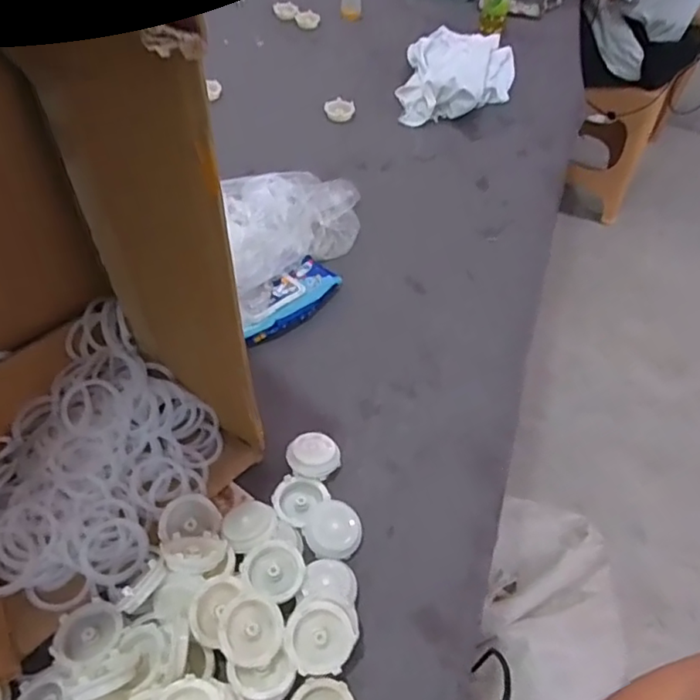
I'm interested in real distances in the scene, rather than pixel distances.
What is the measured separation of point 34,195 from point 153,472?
0.29 metres

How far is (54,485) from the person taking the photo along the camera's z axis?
0.57m

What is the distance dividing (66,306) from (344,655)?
0.43 metres

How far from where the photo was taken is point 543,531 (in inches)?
49.05

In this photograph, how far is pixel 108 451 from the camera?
594mm

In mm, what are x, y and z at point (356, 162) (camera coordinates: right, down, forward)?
(12, -345, 1070)

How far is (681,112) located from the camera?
2.28 metres

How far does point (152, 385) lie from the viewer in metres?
0.62

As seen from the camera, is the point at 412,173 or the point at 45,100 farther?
the point at 412,173

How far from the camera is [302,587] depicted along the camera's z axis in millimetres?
551

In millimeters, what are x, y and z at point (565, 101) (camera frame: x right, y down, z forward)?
(467, -537, 1256)

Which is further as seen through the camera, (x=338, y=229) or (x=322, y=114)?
(x=322, y=114)

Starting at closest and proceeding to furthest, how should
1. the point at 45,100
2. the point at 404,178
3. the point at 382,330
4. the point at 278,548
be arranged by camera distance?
the point at 45,100
the point at 278,548
the point at 382,330
the point at 404,178

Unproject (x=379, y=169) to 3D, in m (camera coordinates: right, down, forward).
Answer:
(0.054, -0.329, 1.059)

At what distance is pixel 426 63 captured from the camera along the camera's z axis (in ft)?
4.18

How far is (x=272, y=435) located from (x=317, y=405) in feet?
0.24

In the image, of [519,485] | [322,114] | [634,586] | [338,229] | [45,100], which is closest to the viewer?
[45,100]

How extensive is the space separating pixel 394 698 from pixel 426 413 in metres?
0.30

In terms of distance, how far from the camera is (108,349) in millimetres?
596

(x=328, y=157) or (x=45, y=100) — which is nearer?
(x=45, y=100)

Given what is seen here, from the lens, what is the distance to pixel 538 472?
168.0 centimetres

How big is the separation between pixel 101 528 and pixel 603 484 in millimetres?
1405

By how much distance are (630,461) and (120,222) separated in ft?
5.00
